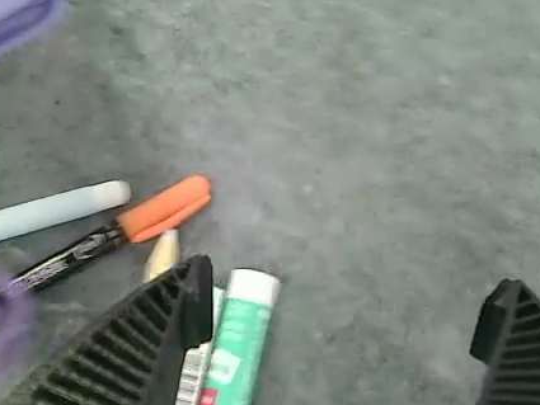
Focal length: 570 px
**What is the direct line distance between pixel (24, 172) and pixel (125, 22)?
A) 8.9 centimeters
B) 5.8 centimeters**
A

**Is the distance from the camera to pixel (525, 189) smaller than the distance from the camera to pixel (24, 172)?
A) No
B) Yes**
A

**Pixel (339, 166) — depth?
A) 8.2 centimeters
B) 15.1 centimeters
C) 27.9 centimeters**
C

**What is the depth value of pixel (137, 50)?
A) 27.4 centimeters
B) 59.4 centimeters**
A

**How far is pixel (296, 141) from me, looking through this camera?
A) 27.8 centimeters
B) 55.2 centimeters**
A

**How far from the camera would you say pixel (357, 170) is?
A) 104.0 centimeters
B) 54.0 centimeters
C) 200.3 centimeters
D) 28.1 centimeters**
D

